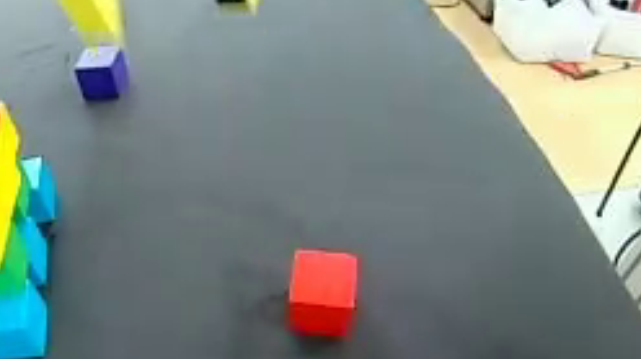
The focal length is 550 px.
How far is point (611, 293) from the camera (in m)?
0.273
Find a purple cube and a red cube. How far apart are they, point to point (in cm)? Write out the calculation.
Purple cube: at (104, 76), depth ≈ 38.6 cm
Red cube: at (321, 275), depth ≈ 25.9 cm
Difference in the image plane ≈ 20.2 cm
Depth difference = 38.6 - 25.9 = 12.7 cm
Total distance = √(difference in the image plane² + depth difference²) = √(20.2² + 12.7²) = 23.9 cm
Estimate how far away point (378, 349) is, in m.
0.266
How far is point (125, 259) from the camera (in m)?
0.308
